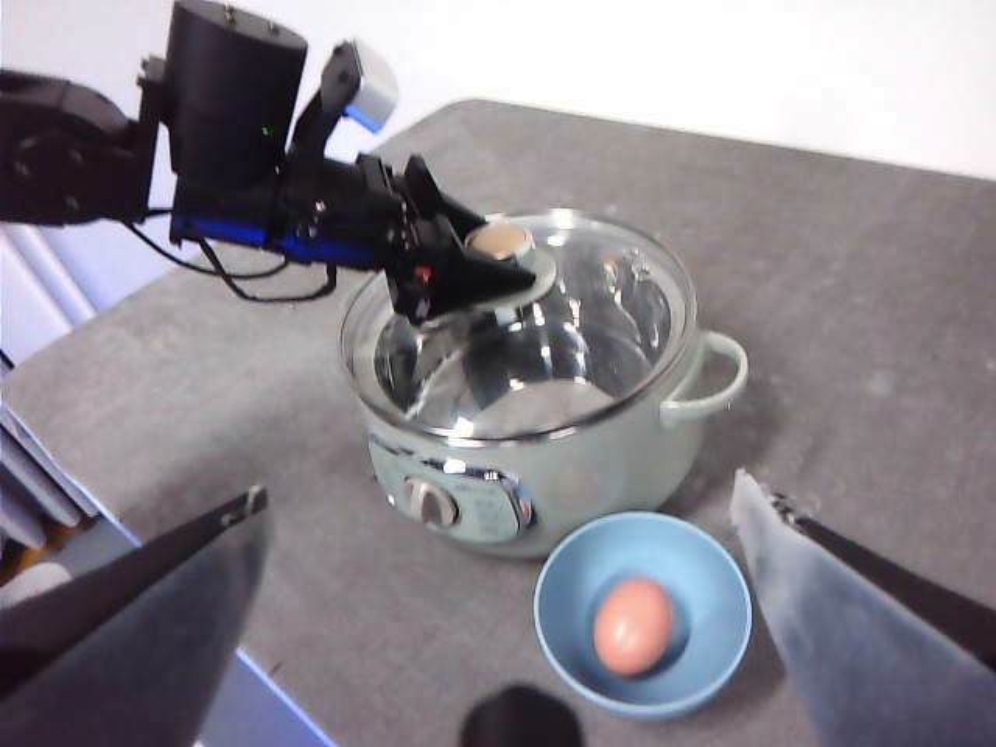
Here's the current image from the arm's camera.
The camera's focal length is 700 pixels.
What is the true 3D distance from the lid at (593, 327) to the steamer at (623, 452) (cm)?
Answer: 16.5
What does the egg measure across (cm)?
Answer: 4.4
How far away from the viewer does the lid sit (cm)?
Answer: 56.1
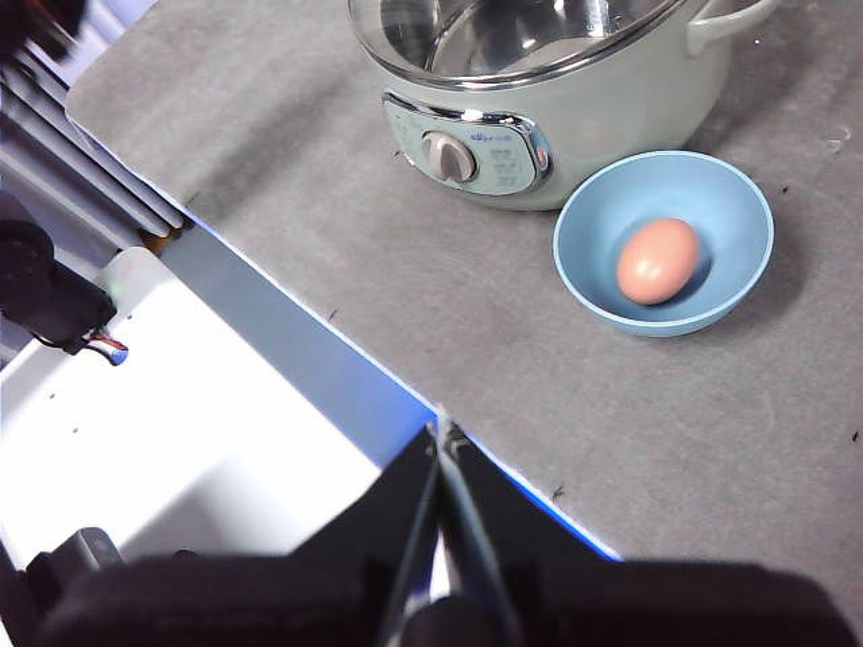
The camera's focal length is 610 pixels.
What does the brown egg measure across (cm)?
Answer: 4.2
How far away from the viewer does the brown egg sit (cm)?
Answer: 36.4
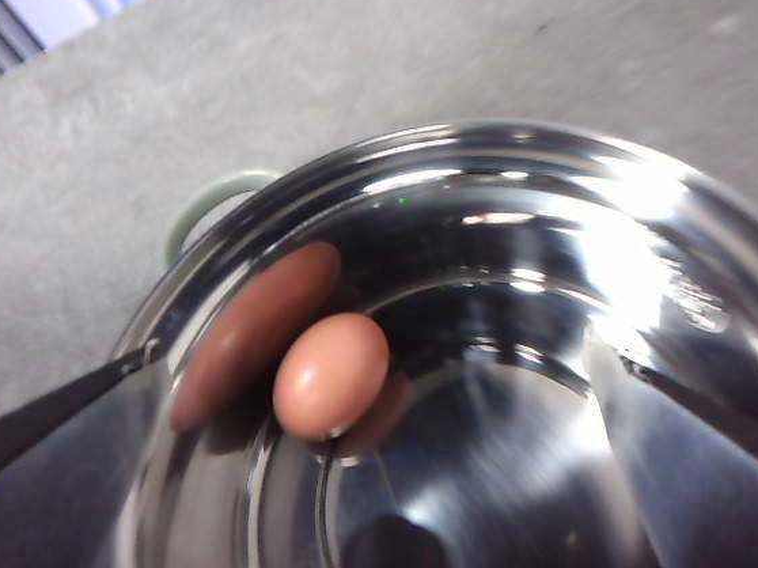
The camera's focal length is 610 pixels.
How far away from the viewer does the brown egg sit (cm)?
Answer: 23.4
